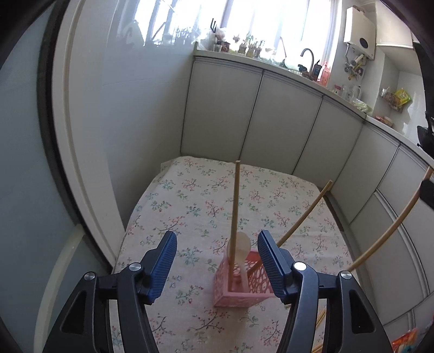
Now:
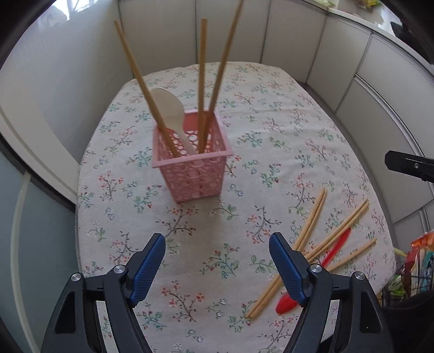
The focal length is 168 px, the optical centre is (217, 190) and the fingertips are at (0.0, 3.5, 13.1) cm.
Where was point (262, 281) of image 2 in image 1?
out of view
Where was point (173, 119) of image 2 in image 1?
[240, 251]
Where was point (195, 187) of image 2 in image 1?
[234, 301]
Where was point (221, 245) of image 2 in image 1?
[240, 343]
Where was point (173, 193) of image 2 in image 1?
[214, 300]
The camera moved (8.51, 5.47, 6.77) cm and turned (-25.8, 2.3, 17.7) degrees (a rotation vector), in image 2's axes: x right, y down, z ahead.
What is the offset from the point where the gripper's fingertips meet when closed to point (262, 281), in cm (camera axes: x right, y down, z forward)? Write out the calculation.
In image 1: out of view, so can't triangulate
Estimated depth: about 19.5 cm
Right of the camera: about 6.0 cm
Down from the camera: about 12.2 cm
From the fingertips = (right, down, depth) - fingertips = (6.0, 12.2, 19.5) - (0.0, 3.5, 13.1) = (6.0, 8.7, 6.4) cm
Between the fingers? no
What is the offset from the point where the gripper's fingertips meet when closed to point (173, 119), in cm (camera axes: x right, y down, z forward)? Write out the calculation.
In image 1: (240, 251)
Lens distortion: too large to triangulate
Estimated depth: about 17.2 cm
Right of the camera: about -5.0 cm
Down from the camera: about -8.1 cm
From the fingertips = (right, down, depth) - fingertips = (-5.0, -8.1, 17.2) - (0.0, 3.5, 13.1) = (-5.0, -11.6, 4.1) cm
Between the fingers? no
